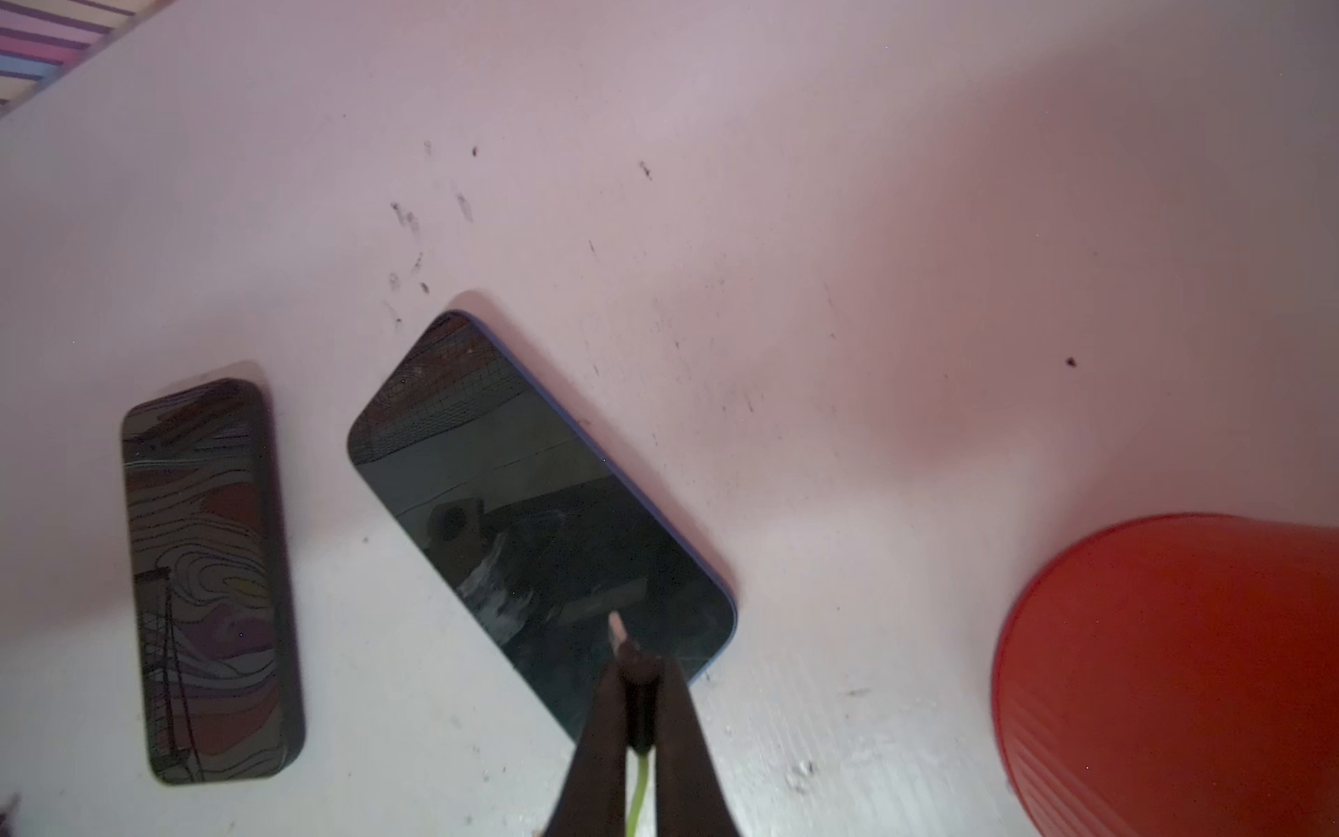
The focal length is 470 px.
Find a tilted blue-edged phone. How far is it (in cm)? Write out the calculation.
Position in the image: (535, 507)
Edges: (452, 589), (613, 460)
Apparent size = √((613 − 452)² + (589 − 460)²) = 206 px
Actual size ≈ 7.6 cm
Depth = focal length × actual size / apparent size = 470 × 7.6 / 206 = 17.3 cm
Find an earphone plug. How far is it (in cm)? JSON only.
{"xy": [615, 626], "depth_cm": 15.9}
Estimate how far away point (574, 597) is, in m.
0.165
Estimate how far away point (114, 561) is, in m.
0.217
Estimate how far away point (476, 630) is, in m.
0.177
